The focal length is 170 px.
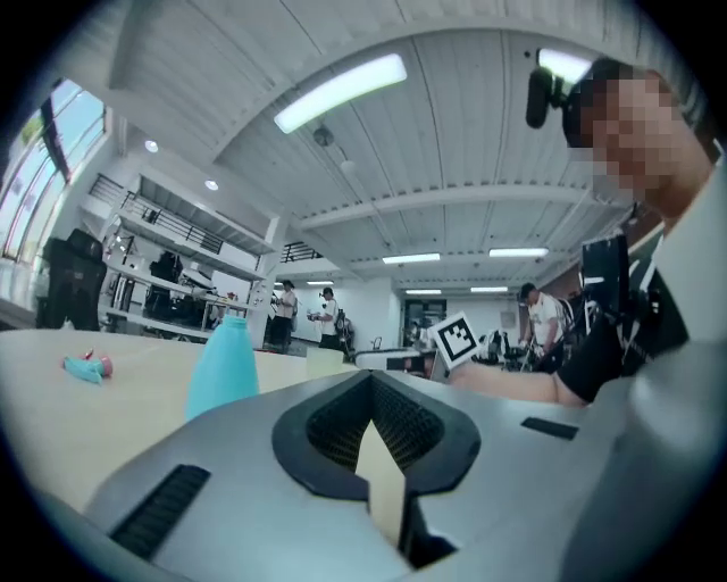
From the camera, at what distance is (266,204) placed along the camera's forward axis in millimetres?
2452

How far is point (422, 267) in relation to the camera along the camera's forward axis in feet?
15.15

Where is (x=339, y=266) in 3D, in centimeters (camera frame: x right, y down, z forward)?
(-72.9, -57.1, 443.4)

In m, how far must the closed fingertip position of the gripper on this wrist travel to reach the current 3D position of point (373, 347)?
4.90

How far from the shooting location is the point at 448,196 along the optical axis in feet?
6.79

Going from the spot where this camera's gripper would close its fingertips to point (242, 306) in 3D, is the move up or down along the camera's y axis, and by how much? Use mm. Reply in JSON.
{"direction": "down", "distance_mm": 190}

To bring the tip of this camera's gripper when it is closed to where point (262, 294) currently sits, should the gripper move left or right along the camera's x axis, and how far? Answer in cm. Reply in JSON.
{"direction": "left", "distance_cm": 144.3}

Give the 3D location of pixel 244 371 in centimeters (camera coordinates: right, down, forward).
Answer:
(-11.4, 7.8, 13.1)

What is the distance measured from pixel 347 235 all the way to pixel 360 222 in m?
0.60

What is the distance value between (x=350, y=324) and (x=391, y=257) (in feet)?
9.04

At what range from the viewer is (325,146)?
1329 millimetres

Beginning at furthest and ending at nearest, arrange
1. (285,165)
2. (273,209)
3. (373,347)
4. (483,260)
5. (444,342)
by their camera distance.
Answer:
(373,347) → (483,260) → (273,209) → (285,165) → (444,342)

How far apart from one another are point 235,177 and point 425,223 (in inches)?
126.63

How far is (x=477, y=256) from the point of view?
353.0cm

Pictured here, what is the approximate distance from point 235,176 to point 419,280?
211.18 inches

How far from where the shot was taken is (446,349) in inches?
9.26

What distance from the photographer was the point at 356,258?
15.226 ft

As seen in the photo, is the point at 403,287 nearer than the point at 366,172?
No

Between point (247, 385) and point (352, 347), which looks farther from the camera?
point (352, 347)

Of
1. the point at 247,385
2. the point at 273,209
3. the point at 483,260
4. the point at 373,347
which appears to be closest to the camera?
the point at 247,385

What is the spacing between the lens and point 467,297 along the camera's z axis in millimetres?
5317

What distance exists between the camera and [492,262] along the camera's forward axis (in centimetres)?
360.5

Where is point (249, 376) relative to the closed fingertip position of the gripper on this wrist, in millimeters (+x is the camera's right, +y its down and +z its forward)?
(-121, 32, 25)

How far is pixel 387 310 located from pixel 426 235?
98.30 inches

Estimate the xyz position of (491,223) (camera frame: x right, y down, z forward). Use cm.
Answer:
(219.3, -114.7, 253.2)

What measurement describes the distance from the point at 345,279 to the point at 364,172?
3886mm

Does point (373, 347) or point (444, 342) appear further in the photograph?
point (373, 347)
